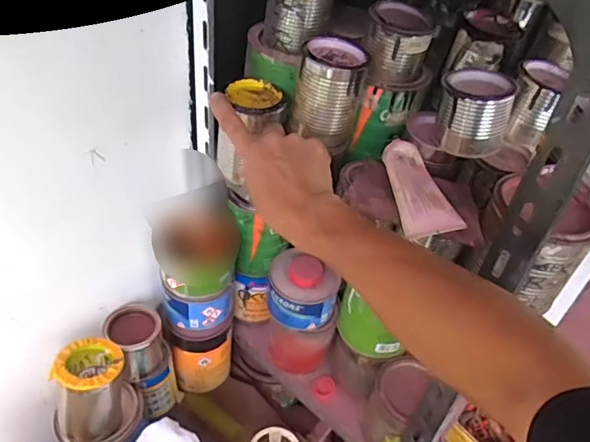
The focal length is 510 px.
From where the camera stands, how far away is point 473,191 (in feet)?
1.799

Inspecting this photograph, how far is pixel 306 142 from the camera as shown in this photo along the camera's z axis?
19.30 inches

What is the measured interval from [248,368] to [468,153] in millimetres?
557

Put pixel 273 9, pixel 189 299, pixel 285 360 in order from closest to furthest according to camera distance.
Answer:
pixel 273 9 < pixel 189 299 < pixel 285 360

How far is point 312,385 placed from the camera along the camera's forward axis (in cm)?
77.4

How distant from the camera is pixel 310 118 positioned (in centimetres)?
55.9

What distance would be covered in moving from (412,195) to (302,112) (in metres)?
0.153

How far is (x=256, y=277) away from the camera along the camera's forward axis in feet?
2.464

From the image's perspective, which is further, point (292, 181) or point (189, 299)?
point (189, 299)

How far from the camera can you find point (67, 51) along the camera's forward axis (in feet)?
1.497

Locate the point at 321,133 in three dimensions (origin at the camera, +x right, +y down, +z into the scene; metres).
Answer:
(0.030, -0.097, 0.564)

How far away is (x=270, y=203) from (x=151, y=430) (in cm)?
33.7

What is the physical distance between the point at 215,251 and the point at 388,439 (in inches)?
13.23

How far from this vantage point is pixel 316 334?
0.733 m

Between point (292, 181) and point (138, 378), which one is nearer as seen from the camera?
point (292, 181)

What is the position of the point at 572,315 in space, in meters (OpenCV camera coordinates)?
(1.053, 0.361, 1.934)

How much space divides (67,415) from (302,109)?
453 mm

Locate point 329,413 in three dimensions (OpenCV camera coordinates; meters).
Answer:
(0.051, 0.288, 0.761)

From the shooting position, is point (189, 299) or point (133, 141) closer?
point (133, 141)

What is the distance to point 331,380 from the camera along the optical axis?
769 mm

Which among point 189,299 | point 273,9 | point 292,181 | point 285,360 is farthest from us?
point 285,360

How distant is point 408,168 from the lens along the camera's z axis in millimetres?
541

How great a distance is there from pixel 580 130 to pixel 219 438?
2.147 feet
